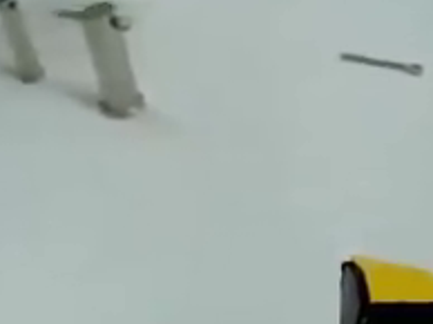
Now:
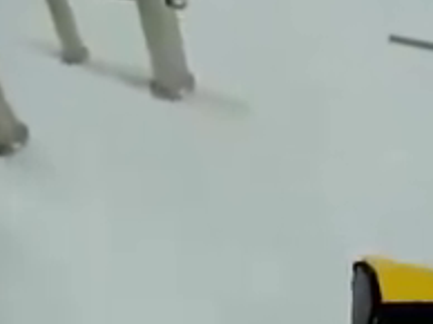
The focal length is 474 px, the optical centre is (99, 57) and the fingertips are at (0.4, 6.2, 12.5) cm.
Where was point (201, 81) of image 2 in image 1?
[151, 100]
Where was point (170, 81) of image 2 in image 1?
[119, 101]
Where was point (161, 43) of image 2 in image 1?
[108, 63]
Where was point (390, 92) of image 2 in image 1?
[341, 110]
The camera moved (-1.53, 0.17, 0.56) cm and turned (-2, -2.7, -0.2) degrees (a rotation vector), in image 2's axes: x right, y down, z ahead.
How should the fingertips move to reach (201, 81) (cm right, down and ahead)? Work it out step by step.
In image 1: (151, 100)
Lens distortion: small
Without the rotation = (151, 100) rotated by (2, 2.7, 0.2) degrees = (173, 84)
Disparity in x = 173 − 201 = -28 px
Pixels from centre = 173 − 99 = 74 px
Depth = (focal length × move right − pixels from centre × move ahead) / disparity = (474 × (-1.53) − 74 × 0.56) / (-28) = (-725.22 − 41.44) / (-28) = -766.66 / (-28) = 27.4 cm
Right of the camera ≈ 6.1 cm
Down from the camera ≈ 1.4 cm
Offset = (right, down, depth) − fingertips = (6.1, 1.4, 27.4) − (0.4, 6.2, 12.5) = (5.7, -4.8, 14.9) cm
Between the fingers? no
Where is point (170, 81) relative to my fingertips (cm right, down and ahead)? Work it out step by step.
In image 1: (119, 101)
Lens distortion: small
Without the rotation = (119, 101) rotated by (2, 2.7, 0.2) degrees = (141, 85)
Disparity in x = 141 − 170 = -29 px
Pixels from centre = 141 − 99 = 42 px
Depth = (focal length × move right − pixels from centre × move ahead) / disparity = (474 × (-1.53) − 42 × 0.56) / (-29) = (-725.22 − 23.52) / (-29) = -748.74 / (-29) = 25.8 cm
Right of the camera = (x − centre x) × depth / focal length = (170 − 99) × 25.8 / 474 = 3.9 cm
Down from the camera = (y − centre y) × depth / focal length = (81 − 57) × 25.8 / 474 = 1.3 cm
Offset = (right, down, depth) − fingertips = (3.9, 1.3, 25.8) − (0.4, 6.2, 12.5) = (3.5, -4.9, 13.3) cm
Between the fingers? no
